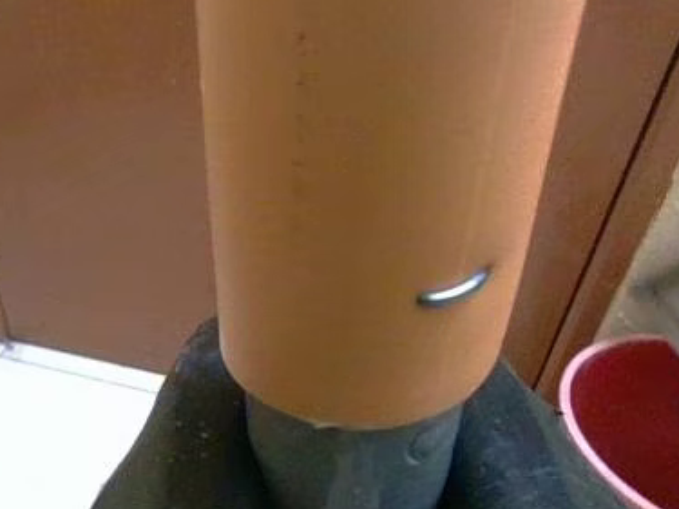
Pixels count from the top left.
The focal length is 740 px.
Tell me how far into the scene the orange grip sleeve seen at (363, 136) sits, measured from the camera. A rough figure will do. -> 6 centimeters
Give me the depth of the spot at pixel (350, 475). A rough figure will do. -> 6 centimeters
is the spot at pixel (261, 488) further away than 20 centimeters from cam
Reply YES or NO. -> NO
